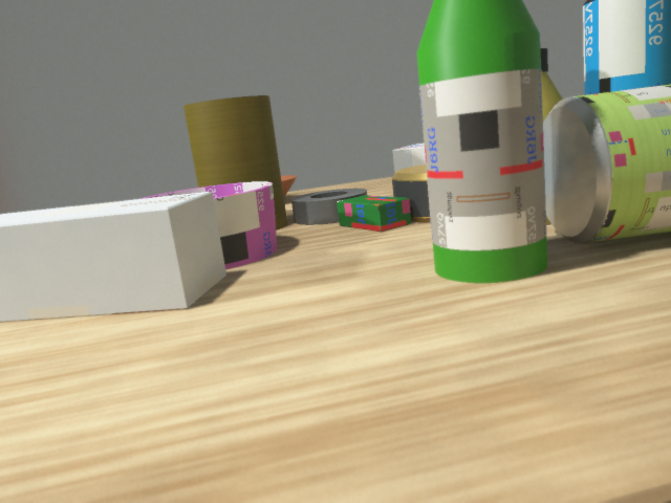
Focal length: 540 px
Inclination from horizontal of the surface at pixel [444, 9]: 66°
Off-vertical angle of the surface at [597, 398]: 90°
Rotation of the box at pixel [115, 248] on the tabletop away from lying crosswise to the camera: 8°
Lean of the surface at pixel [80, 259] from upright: 0°
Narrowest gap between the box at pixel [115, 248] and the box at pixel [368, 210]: 12cm
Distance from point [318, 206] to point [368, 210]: 6cm
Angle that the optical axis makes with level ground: 13°
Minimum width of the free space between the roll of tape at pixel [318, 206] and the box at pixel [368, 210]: 1cm
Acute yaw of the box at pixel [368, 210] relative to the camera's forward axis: 33°
